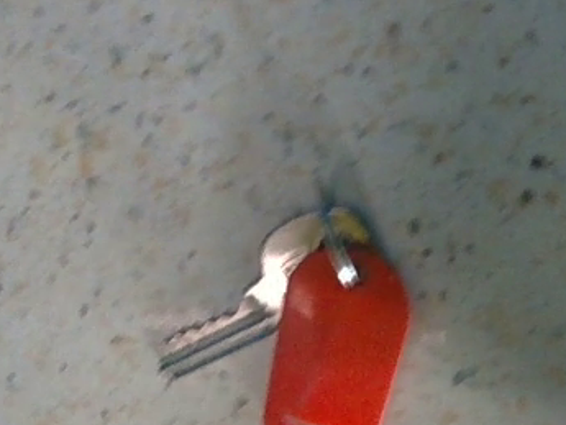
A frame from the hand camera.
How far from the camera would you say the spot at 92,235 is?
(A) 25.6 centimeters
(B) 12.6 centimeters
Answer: B
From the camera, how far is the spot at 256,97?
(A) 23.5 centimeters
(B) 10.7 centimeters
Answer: B
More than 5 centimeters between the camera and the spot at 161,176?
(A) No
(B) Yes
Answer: B
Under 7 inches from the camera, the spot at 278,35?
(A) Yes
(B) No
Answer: A
